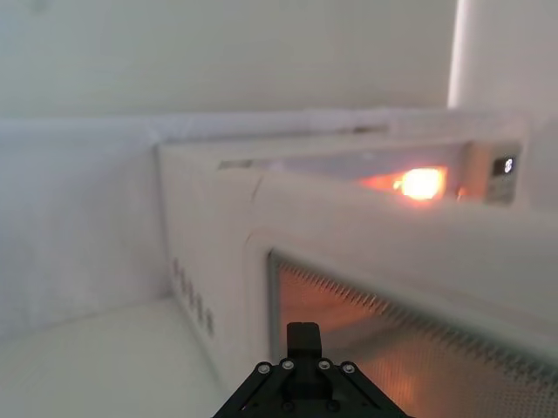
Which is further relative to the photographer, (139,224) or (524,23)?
(524,23)

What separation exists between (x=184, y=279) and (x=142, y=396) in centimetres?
14.7

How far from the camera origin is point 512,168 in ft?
1.534

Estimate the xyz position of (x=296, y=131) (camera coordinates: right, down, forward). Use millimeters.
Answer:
(26, -138, 618)

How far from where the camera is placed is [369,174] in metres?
0.340

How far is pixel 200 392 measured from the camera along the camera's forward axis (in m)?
0.392

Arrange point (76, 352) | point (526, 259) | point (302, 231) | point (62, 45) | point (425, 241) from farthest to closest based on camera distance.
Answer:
point (62, 45), point (76, 352), point (302, 231), point (425, 241), point (526, 259)

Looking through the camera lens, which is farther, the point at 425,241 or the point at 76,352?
the point at 76,352

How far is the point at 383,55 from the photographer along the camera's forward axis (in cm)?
86.4

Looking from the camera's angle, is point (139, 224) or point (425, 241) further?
point (139, 224)

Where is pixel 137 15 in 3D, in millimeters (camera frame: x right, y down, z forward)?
(-232, -313, 550)

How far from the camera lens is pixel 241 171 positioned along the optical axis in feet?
0.885

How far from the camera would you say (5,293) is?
46.6cm

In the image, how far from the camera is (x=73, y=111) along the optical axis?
0.529 metres

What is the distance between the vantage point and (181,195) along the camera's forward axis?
1.350 ft

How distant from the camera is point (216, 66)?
63.4 cm

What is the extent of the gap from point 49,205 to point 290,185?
40.4cm

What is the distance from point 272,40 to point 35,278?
579 mm

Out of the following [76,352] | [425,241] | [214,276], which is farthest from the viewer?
[76,352]

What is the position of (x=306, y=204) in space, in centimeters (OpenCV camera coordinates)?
(1.5, -0.3, 21.5)

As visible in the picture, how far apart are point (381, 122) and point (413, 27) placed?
0.371 metres

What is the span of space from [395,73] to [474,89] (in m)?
0.322

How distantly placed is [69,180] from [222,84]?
31.7 centimetres
